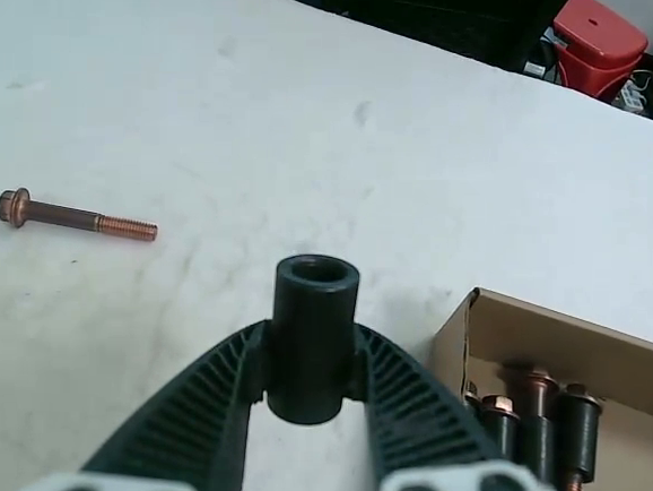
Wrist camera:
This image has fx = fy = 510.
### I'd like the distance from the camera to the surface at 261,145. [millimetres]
about 337 millimetres

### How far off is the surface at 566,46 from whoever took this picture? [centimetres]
about 124.9 centimetres

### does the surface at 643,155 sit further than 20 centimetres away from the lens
yep

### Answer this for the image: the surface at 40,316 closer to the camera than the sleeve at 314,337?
nope

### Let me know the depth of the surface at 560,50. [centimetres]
about 125.2 centimetres

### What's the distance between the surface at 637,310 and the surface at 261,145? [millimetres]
about 260 millimetres

